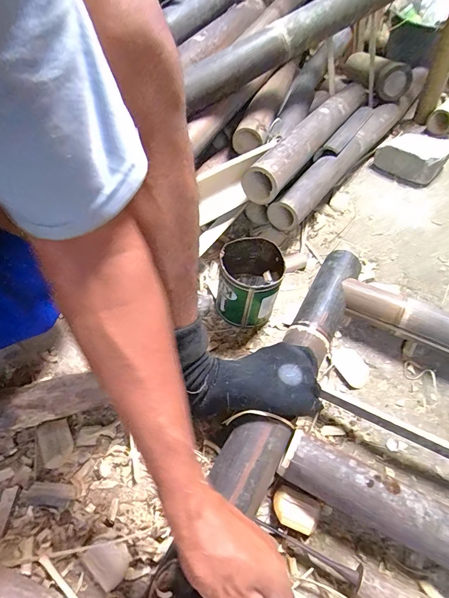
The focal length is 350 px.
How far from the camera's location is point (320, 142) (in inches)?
27.63

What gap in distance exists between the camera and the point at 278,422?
1.379 ft

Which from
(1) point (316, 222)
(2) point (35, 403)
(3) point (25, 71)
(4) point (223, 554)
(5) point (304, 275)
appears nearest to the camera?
(3) point (25, 71)

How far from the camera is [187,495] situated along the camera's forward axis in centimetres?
27.3

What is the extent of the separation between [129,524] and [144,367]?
0.269 metres

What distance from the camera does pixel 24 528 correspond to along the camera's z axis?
418 millimetres

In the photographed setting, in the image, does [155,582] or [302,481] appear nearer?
[155,582]

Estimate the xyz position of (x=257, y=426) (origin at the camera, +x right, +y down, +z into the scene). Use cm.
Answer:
(4.0, 15.6, 42.1)

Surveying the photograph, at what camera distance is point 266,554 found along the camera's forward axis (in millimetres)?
278

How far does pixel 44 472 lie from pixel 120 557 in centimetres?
15.0

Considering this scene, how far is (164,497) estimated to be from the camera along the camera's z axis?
278mm

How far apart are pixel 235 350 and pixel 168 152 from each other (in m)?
0.340

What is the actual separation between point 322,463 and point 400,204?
63.2 centimetres

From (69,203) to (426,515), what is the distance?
18.05 inches

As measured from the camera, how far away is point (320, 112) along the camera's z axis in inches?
29.25

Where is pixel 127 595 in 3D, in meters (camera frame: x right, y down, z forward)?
(-0.108, 0.329, 0.378)

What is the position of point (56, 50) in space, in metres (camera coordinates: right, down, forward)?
(-0.082, -0.122, 0.173)

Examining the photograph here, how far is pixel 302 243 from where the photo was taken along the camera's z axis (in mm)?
712

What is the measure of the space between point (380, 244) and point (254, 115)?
0.375 meters

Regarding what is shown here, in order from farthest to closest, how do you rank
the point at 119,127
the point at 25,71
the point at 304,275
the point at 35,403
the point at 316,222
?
the point at 316,222, the point at 304,275, the point at 35,403, the point at 119,127, the point at 25,71

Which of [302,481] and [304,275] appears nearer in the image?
[302,481]

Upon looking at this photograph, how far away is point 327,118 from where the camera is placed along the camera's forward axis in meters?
0.737

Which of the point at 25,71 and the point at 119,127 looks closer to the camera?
the point at 25,71
